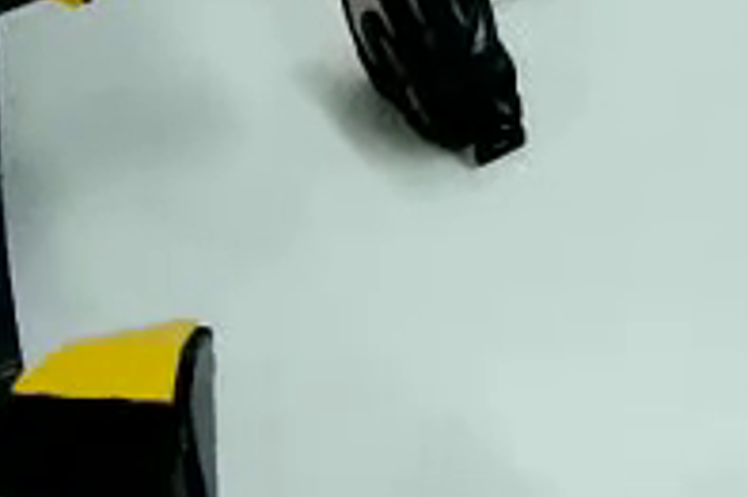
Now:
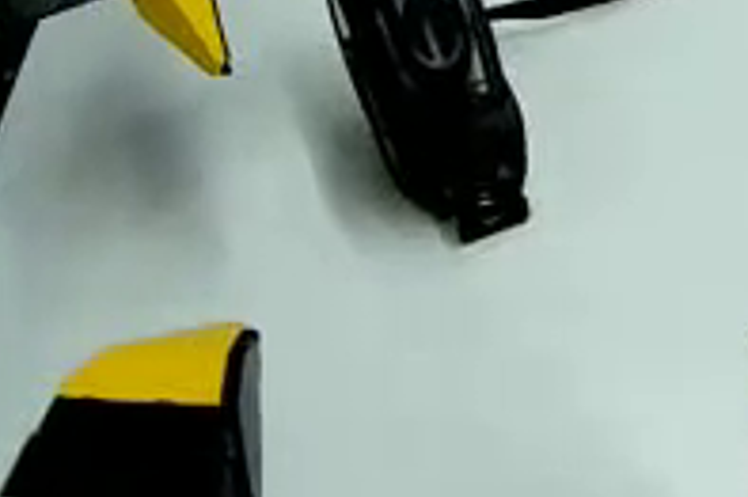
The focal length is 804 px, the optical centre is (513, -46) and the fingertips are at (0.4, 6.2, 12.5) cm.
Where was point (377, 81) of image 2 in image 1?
[402, 45]
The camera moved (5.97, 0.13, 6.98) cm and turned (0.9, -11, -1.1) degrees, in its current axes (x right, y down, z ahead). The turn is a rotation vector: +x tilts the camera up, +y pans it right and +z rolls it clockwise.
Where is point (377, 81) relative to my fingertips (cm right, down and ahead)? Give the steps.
Same point in image 1: (402, 45)
Lens distortion: small
With the camera's turn undone = (402, 45) rotated by (-0.9, 11, 1.1) degrees = (555, 56)
Shift in x = 555 - 377 = 178 px
Pixels from centre = 555 - 513 = 42 px
Depth = (focal length × move right - pixels from centre × move ahead) / shift = (804 × 5.97 - 42 × 6.98) / 178 = (4799.88 - 293.16) / 178 = 4506.72 / 178 = 25.3 cm
Right of the camera ≈ -4.4 cm
Down from the camera ≈ 4.1 cm
From the fingertips = (right, down, depth) - fingertips = (-4.4, 4.1, 25.3) - (0.4, 6.2, 12.5) = (-4.8, -2.1, 12.8) cm
Between the fingers? no
